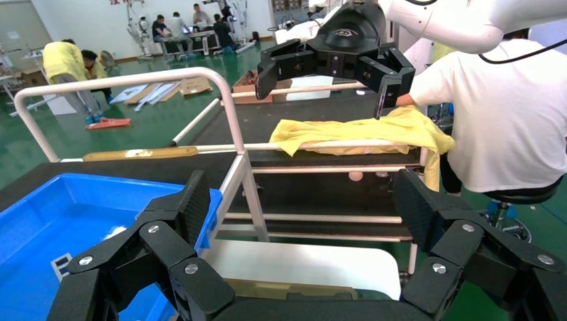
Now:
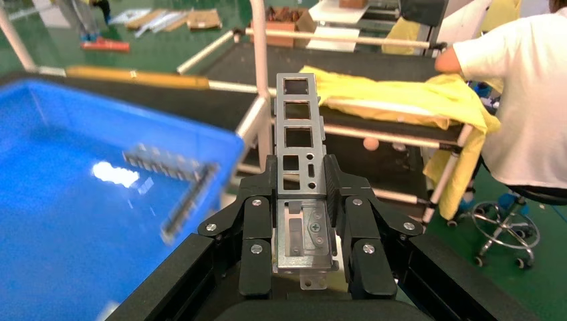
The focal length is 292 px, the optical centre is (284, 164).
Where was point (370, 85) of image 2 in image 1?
[338, 126]
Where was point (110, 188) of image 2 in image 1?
hidden
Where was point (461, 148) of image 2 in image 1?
[423, 167]
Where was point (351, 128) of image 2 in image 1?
[328, 166]
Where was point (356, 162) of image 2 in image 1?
[340, 195]
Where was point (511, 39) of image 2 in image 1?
[446, 71]
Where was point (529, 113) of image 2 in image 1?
[479, 128]
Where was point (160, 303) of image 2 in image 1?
on the gripper
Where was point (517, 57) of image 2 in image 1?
[454, 84]
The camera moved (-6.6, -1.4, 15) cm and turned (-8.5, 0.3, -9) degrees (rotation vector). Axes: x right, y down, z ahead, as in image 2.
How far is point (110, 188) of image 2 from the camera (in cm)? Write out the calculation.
In image 1: hidden, so can't triangulate
Depth ≈ 38.6 cm
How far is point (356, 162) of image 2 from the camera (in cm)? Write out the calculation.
In image 1: (340, 195)
Lens distortion: small
Without the rotation = (340, 195) rotated by (8.5, -0.3, 9) degrees = (336, 160)
Disparity in x = 336 - 356 = -20 px
Pixels from centre = 336 - 284 = 52 px
Depth = (focal length * move right - pixels from centre * move ahead) / disparity = (292 * (-6.6) - 52 * 15) / (-20) = (-1927.2 - 780) / (-20) = -2707.2 / (-20) = 135.4 cm
